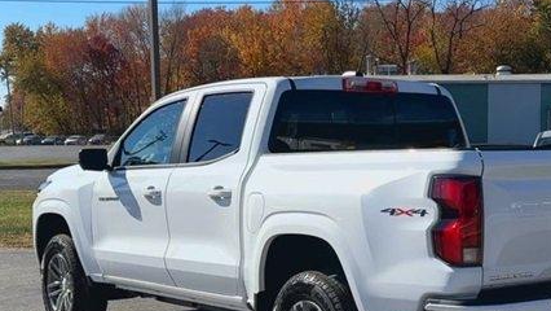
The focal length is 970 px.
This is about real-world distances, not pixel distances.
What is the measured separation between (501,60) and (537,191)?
74.5m

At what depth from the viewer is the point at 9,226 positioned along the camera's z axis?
1717 centimetres

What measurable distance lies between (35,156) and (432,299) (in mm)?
56951

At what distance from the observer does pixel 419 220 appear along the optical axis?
4.70 metres

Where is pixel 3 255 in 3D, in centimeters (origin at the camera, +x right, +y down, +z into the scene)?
(-366, 138, 1360)

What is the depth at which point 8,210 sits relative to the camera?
68.6ft

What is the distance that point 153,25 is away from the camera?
59.5 feet

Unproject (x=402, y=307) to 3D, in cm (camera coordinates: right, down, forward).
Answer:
(64, 76, 478)

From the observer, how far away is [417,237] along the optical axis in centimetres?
470

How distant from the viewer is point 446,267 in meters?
4.58

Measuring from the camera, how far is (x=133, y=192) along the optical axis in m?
7.20

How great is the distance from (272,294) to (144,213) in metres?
1.56

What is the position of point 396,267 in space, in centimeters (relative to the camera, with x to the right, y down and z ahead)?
(61, 56, 482)

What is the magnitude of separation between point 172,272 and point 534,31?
243ft

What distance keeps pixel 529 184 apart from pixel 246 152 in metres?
2.04

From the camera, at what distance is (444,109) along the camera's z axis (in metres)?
6.93

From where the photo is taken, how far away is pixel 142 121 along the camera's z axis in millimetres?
7582

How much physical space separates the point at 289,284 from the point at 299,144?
1.07 meters
